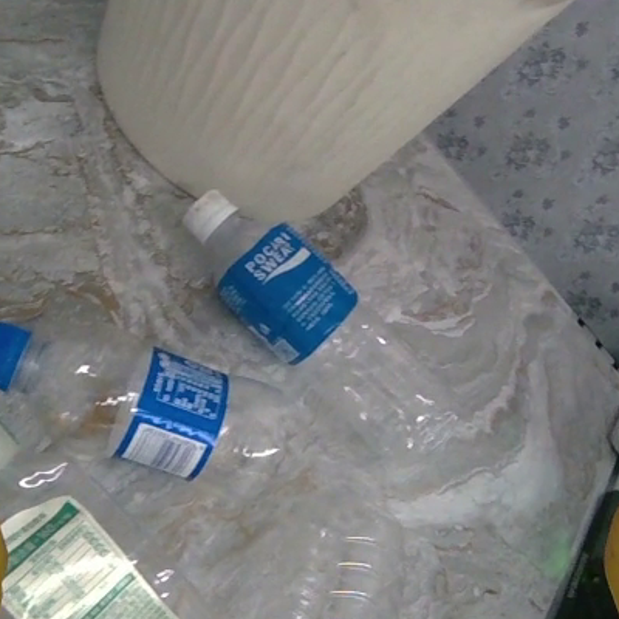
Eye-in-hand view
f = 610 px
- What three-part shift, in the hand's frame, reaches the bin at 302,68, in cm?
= right: 0.0 / up: 5.2 / forward: 26.0
